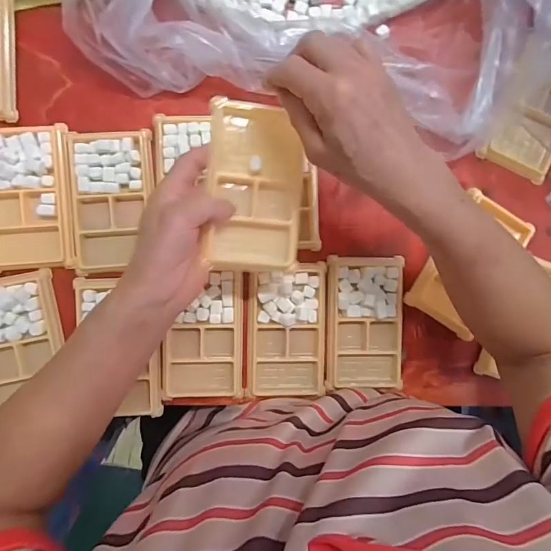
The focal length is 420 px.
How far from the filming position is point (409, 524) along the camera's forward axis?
23.5 centimetres

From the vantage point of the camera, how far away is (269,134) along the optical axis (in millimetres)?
346

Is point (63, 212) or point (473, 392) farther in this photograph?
point (473, 392)

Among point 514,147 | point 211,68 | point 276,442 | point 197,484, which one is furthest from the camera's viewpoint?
point 514,147

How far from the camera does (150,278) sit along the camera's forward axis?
29.1 centimetres

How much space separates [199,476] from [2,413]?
0.155 meters

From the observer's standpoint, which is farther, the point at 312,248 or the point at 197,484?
the point at 312,248

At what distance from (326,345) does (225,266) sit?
0.509ft

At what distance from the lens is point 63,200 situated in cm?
39.9

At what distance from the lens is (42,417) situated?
0.984 ft

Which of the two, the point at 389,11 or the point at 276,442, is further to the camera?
the point at 389,11

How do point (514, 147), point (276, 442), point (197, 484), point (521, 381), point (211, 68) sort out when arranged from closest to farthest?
1. point (197, 484)
2. point (276, 442)
3. point (521, 381)
4. point (211, 68)
5. point (514, 147)

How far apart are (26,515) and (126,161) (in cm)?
29.5

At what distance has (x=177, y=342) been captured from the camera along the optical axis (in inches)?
16.39

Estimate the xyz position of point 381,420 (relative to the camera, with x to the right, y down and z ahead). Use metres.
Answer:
(0.074, 0.100, 0.294)

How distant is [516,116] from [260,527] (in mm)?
443

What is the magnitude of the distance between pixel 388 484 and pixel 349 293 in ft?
0.668

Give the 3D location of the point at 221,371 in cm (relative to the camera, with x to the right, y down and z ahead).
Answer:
(-5.3, 9.4, 42.0)

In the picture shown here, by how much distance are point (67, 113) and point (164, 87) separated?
10.0 cm

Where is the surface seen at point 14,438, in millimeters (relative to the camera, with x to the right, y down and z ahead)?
(-180, 112, 296)

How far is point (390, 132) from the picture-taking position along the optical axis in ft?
0.872

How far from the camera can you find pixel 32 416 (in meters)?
0.301

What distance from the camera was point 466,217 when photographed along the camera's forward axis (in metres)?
0.290
